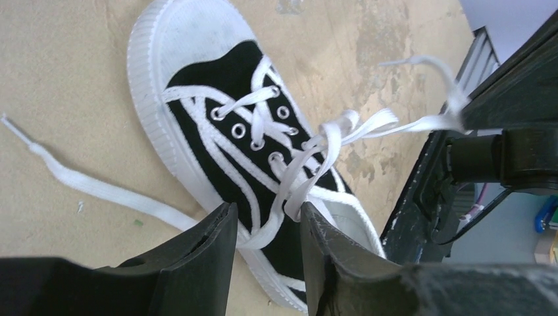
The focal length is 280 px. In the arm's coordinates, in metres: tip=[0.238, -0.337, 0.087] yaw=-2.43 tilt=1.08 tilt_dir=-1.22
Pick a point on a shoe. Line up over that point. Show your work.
Shoe: pixel (237, 145)
Spot straight below the gripper: (248, 207)
Gap right in the picture ≈ -0.008 m
Gap up in the picture ≈ 0.037 m
Picture right, in the arm's axes = (cos(yaw), sin(yaw)) = (cos(-2.43), sin(-2.43)) = (-0.757, -0.653)
Picture up, in the arm's axes = (-sin(yaw), cos(yaw)) = (0.653, -0.757)
Move = gap right × picture right + gap up × picture up = -0.008 × (-0.757, -0.653) + 0.037 × (0.653, -0.757) = (0.030, -0.023) m
Target = tip + move = (0.238, -0.337) + (0.030, -0.023) = (0.268, -0.360) m
Length of the move = √(0.030² + (-0.023)²) = 0.038 m
Lined up to begin with (within 0.02 m)? 0.038 ≥ 0.02, so no
